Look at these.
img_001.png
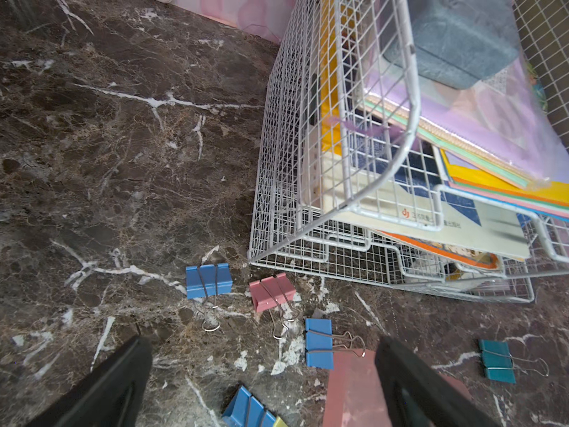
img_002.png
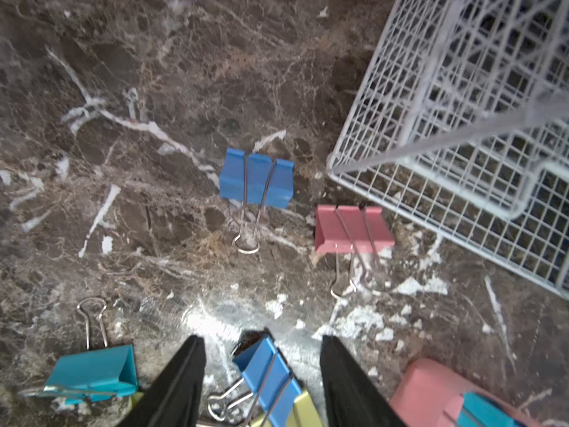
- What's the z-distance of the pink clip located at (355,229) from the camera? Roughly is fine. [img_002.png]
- 18 cm
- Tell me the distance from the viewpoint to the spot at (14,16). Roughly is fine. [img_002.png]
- 15 cm
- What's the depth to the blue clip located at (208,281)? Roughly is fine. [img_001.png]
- 26 cm
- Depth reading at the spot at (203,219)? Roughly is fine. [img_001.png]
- 30 cm
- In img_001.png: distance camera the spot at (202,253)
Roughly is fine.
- 29 cm
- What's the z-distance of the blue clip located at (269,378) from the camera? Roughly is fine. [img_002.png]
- 17 cm
